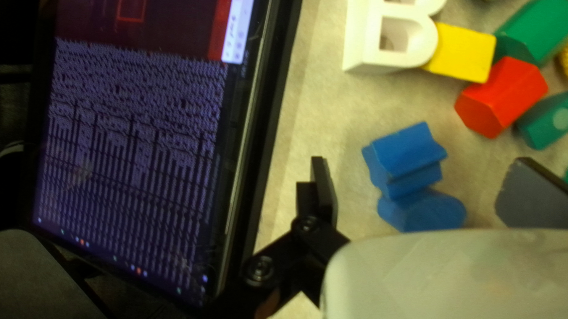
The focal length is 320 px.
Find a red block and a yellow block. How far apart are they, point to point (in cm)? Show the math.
Red block: pixel (503, 98), depth: about 20.5 cm
Yellow block: pixel (464, 53), depth: about 19.9 cm
Difference across the image: about 4.0 cm
Depth difference = 20.5 - 19.9 = 0.6 cm
Total distance = sqrt(difference across the image^2 + depth difference^2) = sqrt(4.0^2 + 0.6^2) = 4.0 cm
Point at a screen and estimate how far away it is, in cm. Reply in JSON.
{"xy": [136, 165], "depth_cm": 23.8}
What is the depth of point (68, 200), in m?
0.268
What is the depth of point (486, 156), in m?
0.250
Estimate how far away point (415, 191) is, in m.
0.217
